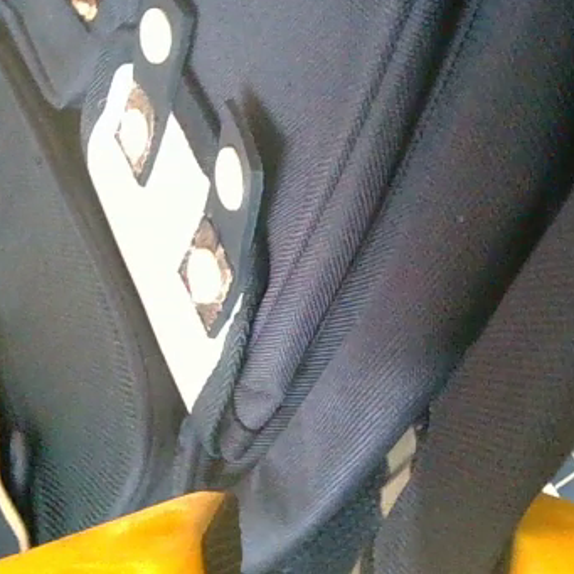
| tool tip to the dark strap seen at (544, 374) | 3.7 cm |
